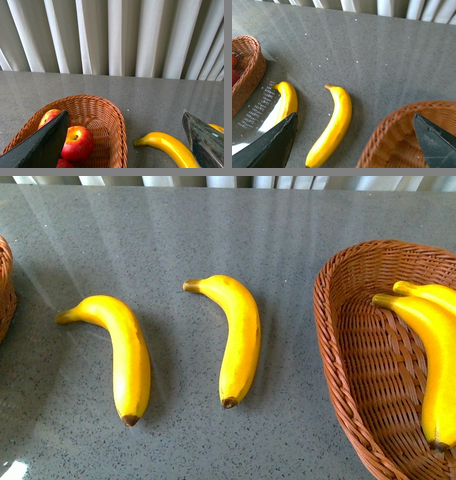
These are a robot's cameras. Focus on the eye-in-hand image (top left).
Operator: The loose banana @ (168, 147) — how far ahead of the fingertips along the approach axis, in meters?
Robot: Around 0.126 meters to go.
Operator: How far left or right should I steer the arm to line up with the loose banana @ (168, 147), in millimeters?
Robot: It's 120 millimeters right.
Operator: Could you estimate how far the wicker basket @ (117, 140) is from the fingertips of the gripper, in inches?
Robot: Roughly 8.9 inches.
